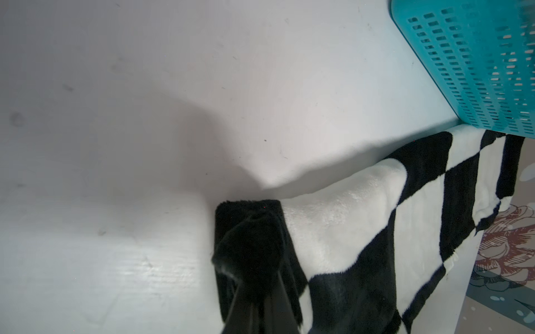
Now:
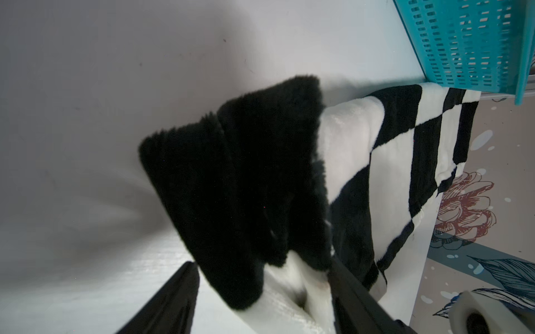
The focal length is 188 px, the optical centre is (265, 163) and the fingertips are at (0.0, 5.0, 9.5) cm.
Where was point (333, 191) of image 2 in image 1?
[349, 259]
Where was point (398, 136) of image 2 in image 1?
[426, 185]
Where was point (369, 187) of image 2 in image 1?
[394, 239]
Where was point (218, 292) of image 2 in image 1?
out of view
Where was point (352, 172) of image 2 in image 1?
[370, 237]
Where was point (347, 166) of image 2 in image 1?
[365, 233]
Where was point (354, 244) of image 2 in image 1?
[375, 298]
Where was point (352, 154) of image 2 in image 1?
[369, 222]
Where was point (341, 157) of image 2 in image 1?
[357, 228]
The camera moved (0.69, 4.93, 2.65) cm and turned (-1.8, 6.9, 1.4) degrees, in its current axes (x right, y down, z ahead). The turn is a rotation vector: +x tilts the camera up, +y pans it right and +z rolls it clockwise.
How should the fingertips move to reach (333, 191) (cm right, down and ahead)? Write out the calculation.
In image 1: (349, 259)
Lens distortion: small, but non-square pixels can throw off triangulation
Depth ≈ 15.1 cm
Right of the camera ≈ 5.5 cm
Down from the camera ≈ 2.0 cm
From the fingertips = (right, down, depth) − fingertips = (5.5, 2.0, 15.1) − (0.0, 5.0, 9.5) = (5.5, -3.0, 5.6) cm
Would closing now pinch that exact spot? no
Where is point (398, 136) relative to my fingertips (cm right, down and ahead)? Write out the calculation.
In image 1: (426, 185)
Lens distortion: small, but non-square pixels can throw off triangulation
Depth ≈ 25.8 cm
Right of the camera ≈ 18.4 cm
Down from the camera ≈ -3.5 cm
From the fingertips = (right, down, depth) − fingertips = (18.4, -3.5, 25.8) − (0.0, 5.0, 9.5) = (18.4, -8.5, 16.3) cm
Would closing now pinch that exact spot? no
